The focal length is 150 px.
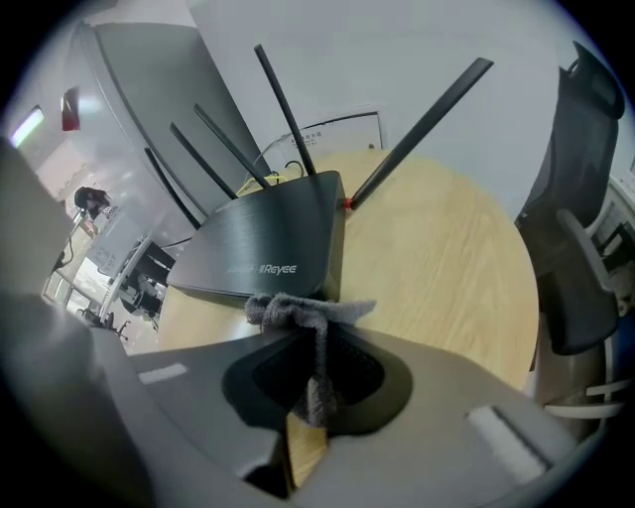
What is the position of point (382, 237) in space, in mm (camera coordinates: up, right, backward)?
(14, 65, -146)

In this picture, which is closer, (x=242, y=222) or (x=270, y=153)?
(x=242, y=222)

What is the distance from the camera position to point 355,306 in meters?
0.11

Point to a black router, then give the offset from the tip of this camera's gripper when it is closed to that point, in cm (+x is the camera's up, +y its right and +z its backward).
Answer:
(266, 247), offset (5.7, -3.8, -1.6)

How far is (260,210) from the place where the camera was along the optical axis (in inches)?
6.76

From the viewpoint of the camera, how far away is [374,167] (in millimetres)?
248

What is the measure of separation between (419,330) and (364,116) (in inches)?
16.76

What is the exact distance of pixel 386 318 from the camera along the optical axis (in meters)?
0.10

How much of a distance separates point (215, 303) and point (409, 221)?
0.24 meters

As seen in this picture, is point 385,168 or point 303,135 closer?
point 385,168

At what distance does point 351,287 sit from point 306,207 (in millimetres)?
85

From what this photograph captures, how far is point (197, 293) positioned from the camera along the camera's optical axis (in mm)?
133

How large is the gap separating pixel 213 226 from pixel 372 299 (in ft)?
0.77

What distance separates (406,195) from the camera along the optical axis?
17.3 cm

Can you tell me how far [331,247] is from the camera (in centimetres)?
10.3

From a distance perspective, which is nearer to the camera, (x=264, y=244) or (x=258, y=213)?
(x=264, y=244)

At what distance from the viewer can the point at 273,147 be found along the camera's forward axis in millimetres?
437

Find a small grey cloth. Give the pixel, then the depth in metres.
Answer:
(307, 313), 0.097 metres

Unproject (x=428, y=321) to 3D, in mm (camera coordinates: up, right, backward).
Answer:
(-51, 78, -88)
